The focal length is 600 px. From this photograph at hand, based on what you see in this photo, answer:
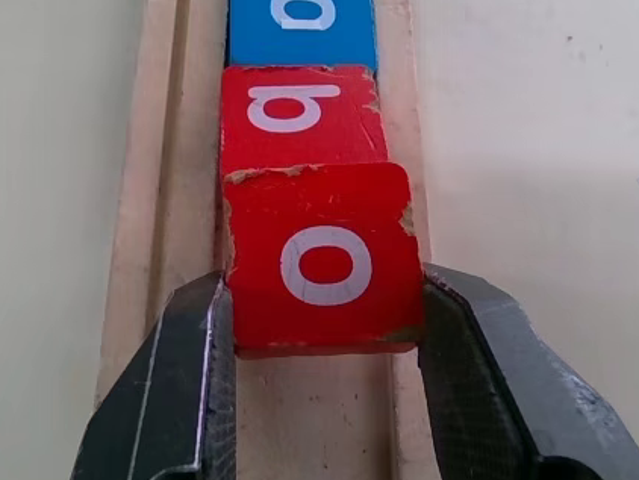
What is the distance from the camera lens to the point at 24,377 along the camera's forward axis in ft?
0.329

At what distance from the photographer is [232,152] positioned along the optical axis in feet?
0.344

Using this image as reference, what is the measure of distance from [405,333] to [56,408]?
0.201 feet

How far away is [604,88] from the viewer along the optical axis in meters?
0.148

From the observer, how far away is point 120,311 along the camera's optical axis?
10.3cm

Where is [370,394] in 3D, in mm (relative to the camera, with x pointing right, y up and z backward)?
(9, -27, -106)

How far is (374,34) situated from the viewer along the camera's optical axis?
0.129 metres

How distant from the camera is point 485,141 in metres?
0.136

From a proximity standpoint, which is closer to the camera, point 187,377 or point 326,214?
point 187,377

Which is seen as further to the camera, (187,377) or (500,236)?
(500,236)

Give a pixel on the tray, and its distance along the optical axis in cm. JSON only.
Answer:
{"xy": [158, 200], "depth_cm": 11.2}

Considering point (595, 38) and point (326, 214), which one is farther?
point (595, 38)

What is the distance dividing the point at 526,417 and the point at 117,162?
3.55 inches

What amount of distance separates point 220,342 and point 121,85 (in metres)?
0.073

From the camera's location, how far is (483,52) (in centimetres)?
14.6

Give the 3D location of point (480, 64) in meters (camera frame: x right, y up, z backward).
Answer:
(0.037, 0.041, -0.145)

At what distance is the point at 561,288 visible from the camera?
0.409ft

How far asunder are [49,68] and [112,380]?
70 millimetres
